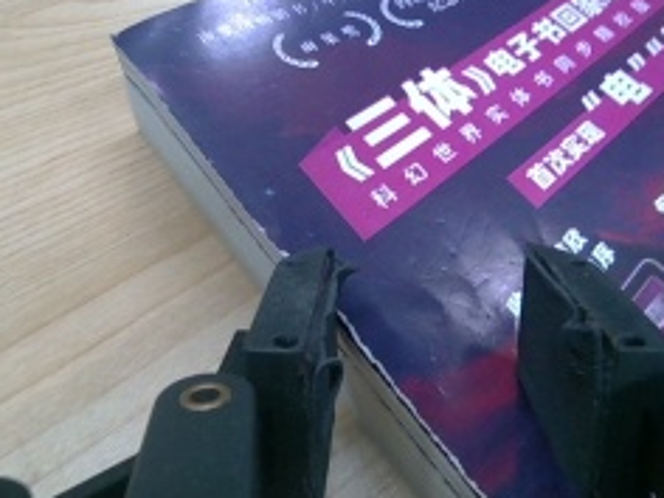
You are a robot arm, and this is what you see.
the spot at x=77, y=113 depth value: 178 mm
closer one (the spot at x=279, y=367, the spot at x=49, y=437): The spot at x=279, y=367
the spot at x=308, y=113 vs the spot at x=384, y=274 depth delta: 24 mm
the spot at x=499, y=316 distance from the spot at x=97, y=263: 99 mm
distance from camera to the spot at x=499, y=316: 102 mm
